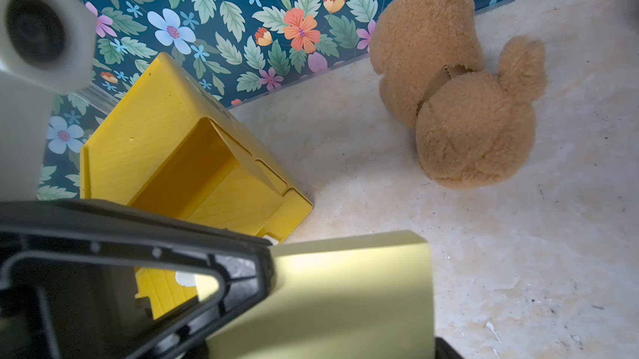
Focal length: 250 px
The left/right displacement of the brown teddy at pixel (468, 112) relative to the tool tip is 14.8 cm to the right.
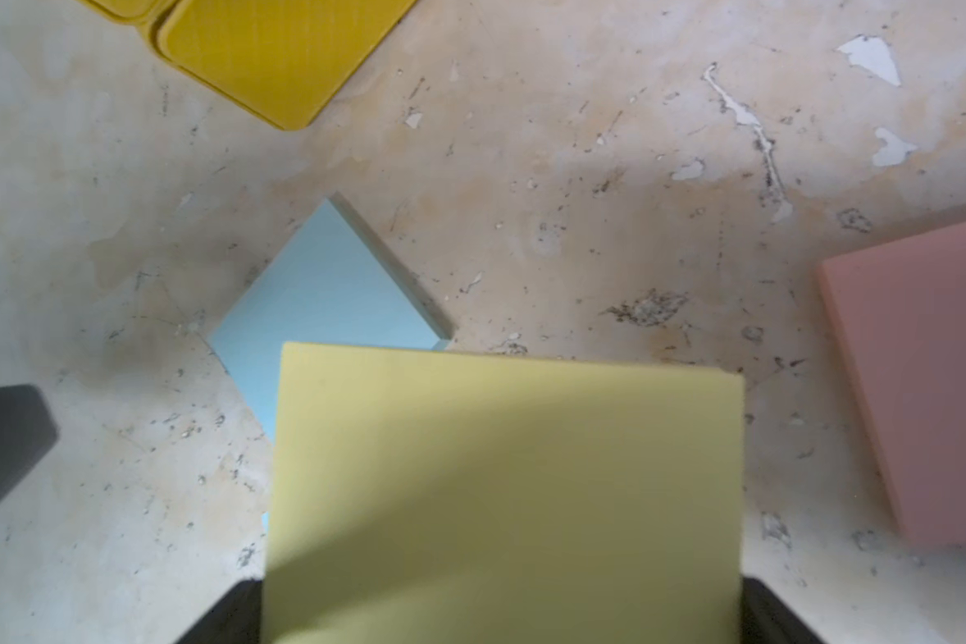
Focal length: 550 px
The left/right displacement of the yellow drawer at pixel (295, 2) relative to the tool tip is 6.6 cm to the left.
